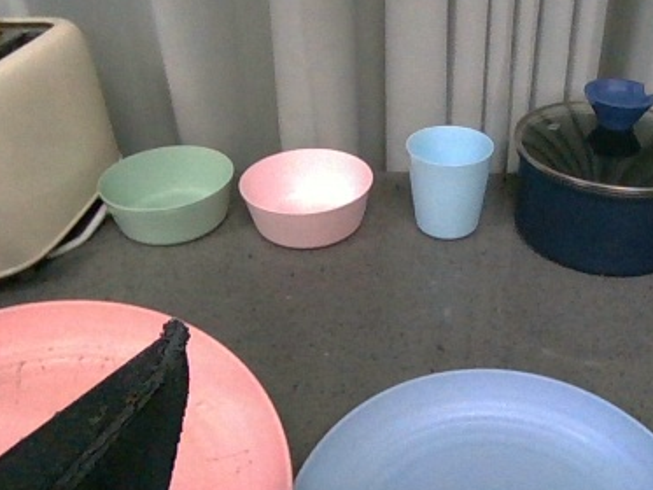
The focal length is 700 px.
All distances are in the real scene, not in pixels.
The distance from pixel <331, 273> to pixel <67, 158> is 25.1 centimeters.
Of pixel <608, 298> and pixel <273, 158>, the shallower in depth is pixel <608, 298>.
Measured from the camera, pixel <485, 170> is 58.0 centimeters away.
